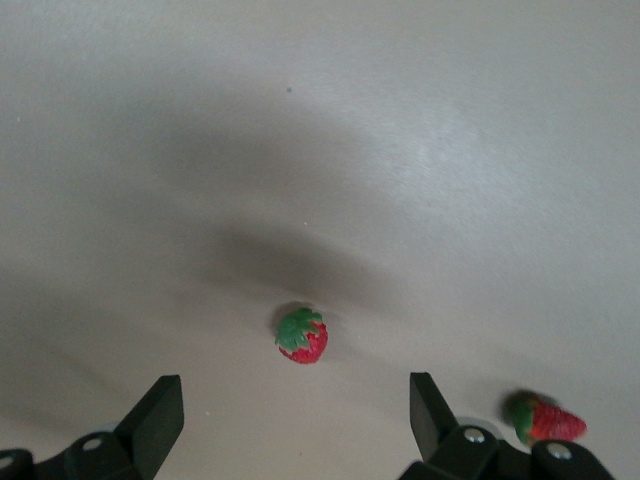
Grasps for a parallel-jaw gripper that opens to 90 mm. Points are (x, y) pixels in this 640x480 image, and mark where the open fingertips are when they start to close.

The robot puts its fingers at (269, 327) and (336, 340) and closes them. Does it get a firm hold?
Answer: Yes

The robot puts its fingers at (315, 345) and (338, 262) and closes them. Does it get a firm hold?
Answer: No

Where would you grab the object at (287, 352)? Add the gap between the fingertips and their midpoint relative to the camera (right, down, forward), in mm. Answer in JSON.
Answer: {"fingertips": [[261, 323], [345, 338]], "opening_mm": 52, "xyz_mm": [-12, 55, 238]}

